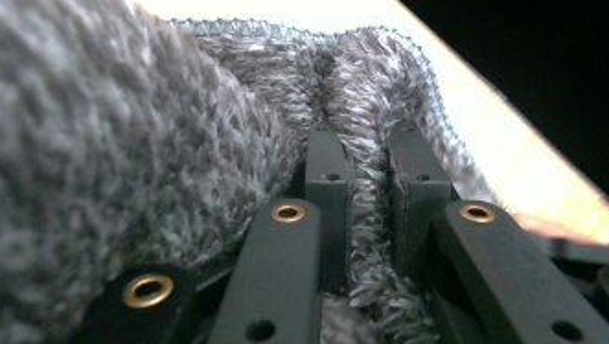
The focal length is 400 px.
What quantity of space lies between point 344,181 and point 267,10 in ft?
0.85

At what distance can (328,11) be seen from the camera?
1.102 ft

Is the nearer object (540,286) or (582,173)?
(540,286)

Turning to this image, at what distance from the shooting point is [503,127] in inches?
12.92

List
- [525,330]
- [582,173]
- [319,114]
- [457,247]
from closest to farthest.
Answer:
[525,330]
[457,247]
[319,114]
[582,173]

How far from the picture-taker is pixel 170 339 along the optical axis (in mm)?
54

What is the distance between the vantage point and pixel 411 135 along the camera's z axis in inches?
4.13

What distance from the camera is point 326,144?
3.91 inches

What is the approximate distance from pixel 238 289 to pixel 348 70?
2.93 inches

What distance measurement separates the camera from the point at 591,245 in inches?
5.56

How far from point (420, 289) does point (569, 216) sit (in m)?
0.28

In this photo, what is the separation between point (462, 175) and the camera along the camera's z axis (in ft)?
0.37

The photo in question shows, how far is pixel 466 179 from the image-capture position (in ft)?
0.36

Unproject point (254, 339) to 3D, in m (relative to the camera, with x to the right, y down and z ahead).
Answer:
(-0.006, 0.022, 0.054)

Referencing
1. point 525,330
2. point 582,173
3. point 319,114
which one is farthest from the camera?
point 582,173

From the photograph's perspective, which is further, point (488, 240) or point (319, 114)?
point (319, 114)

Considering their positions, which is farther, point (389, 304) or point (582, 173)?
point (582, 173)

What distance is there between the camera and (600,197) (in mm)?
324

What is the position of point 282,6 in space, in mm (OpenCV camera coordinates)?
(-17, -133, 318)

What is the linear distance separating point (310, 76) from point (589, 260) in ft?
0.39

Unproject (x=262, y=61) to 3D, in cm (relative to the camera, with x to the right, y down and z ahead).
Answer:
(-1.4, -3.7, 13.5)

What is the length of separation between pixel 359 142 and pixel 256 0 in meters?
0.25

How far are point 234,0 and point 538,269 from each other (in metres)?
0.29
